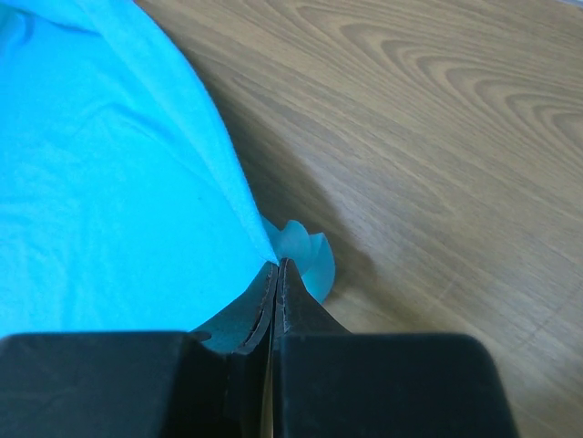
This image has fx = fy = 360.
What's the distance from my viewpoint to pixel (104, 307)? Measure in centimetres. -> 31.3 cm
From pixel (320, 224), how far is pixel (104, 307)? Measure in centimetres. -> 20.9 cm
Could you estimate how far pixel (333, 197) is from the camera? Measure in centimetres. -> 24.5 cm
Tell me how far it is between pixel (96, 75) and pixel (350, 213). Measure in centimetres. -> 31.8 cm
What depth would a depth sensor at the camera report for pixel (320, 224)? Measure in centimetres. -> 24.5 cm
Camera distance of pixel (350, 213)? Measure in centimetres. -> 23.9 cm
how much farther is pixel (96, 75) compared to pixel (476, 87)
Measure in centimetres. -> 15.6 cm
